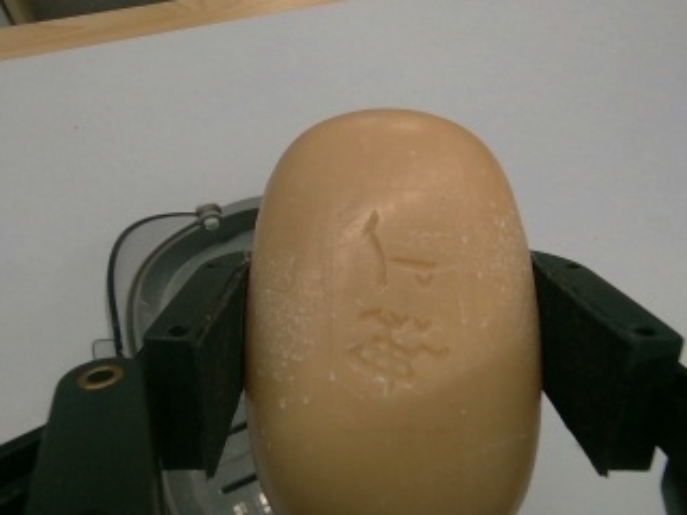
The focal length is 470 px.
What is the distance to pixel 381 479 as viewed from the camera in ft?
0.226

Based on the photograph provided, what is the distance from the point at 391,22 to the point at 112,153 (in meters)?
0.226

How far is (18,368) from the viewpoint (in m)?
0.188

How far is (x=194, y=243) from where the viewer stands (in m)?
0.184

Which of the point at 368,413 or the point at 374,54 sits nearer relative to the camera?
the point at 368,413

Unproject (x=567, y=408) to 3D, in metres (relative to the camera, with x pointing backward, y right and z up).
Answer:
(-0.080, 0.038, -0.026)

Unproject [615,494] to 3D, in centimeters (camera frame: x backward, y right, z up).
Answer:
(-18.1, 10.5, -9.2)

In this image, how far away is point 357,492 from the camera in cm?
6.9

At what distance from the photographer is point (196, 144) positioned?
0.266 meters

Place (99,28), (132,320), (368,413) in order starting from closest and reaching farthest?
1. (368,413)
2. (132,320)
3. (99,28)

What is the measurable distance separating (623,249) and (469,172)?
20.5cm

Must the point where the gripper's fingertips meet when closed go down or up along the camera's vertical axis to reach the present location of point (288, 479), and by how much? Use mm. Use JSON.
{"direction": "down", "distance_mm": 27}

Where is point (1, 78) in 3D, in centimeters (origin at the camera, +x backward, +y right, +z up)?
(-28.5, -21.4, 11.2)

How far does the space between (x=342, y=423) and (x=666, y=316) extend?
0.731ft

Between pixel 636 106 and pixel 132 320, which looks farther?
pixel 636 106

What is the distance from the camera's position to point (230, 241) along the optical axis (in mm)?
188

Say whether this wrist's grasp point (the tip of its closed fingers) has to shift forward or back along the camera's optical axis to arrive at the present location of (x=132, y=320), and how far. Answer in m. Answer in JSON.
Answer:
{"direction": "forward", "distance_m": 0.052}

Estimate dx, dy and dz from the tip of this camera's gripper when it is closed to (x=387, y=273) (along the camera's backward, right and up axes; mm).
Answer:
(38, -1, 5)

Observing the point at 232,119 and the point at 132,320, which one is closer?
the point at 132,320

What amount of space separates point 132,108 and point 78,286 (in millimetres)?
124

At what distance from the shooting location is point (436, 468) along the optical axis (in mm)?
70

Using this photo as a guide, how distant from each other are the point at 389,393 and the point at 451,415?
1.0cm

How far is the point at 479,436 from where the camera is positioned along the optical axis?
0.234 ft

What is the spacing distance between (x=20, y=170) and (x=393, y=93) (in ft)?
0.732

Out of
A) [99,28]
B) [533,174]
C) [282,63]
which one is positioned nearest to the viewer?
[533,174]

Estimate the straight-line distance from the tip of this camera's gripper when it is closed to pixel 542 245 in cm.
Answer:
16.4

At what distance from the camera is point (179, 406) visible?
67 millimetres
